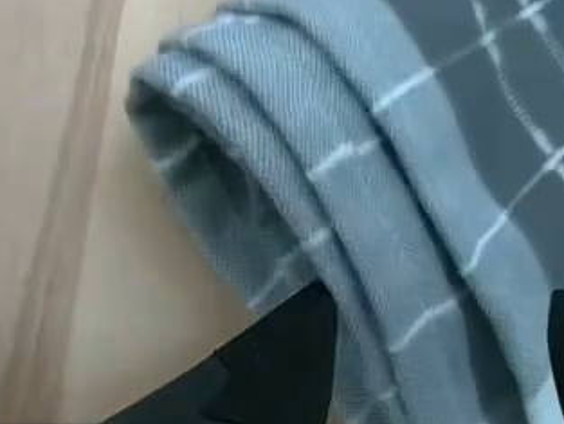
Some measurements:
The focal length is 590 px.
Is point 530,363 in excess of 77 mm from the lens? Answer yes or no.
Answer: Yes.
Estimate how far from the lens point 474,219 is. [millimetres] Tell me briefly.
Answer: Close to 122 mm.
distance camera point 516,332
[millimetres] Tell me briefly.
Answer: About 115 mm.
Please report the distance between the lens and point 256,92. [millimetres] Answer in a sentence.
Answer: The depth is 109 mm.
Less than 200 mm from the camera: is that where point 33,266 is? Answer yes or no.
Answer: Yes.
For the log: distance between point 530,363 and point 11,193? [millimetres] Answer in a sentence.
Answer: It comes to 106 mm.
